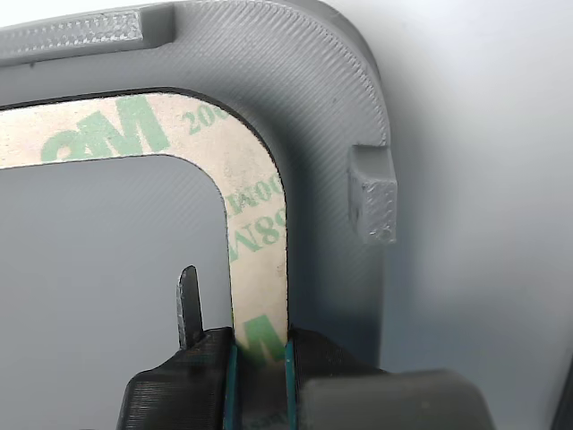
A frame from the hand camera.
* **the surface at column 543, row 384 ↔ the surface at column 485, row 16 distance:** 13.6 centimeters
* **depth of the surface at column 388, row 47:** 16.5 centimeters
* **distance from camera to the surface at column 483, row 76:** 16.6 centimeters
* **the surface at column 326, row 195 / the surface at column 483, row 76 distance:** 7.1 centimeters
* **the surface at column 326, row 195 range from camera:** 12.9 centimeters
